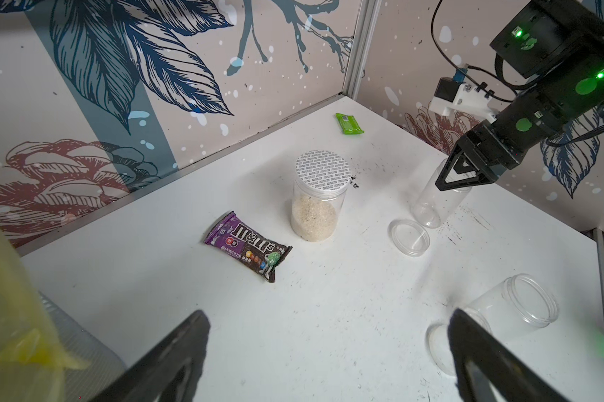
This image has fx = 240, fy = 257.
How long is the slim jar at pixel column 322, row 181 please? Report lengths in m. My estimate is 0.142m.
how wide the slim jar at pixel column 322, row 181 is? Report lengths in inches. Looks like 3.0in.
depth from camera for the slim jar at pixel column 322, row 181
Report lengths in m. It's 0.334m away.
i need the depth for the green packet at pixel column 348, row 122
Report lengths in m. That's 0.652m.
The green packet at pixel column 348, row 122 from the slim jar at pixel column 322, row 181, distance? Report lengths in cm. Around 35.7cm.
